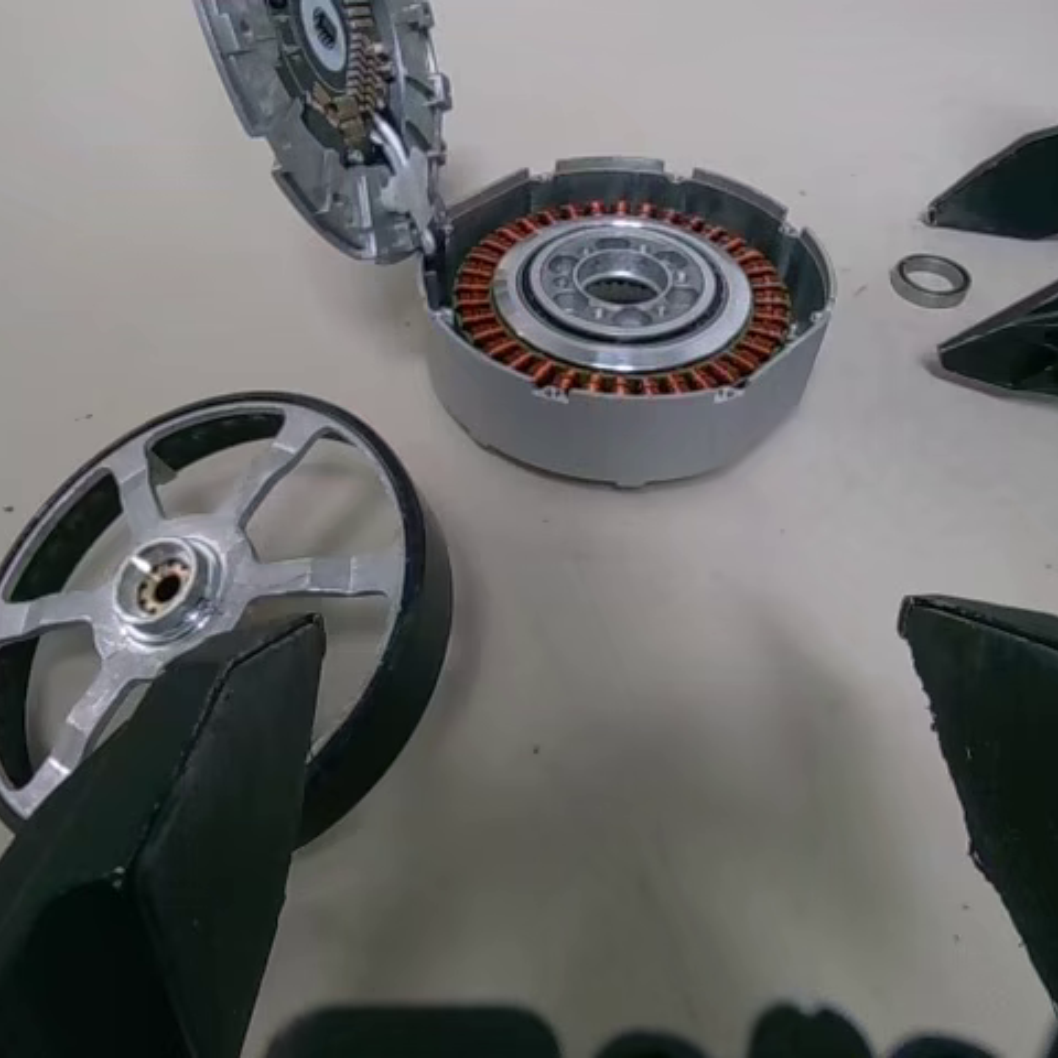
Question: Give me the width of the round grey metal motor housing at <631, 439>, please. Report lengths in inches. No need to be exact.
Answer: 3in

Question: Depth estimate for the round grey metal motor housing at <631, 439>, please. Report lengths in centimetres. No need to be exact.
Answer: 17cm

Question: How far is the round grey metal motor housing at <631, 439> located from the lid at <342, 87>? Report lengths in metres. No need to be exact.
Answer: 0.09m

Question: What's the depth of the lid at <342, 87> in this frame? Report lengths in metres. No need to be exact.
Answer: 0.16m

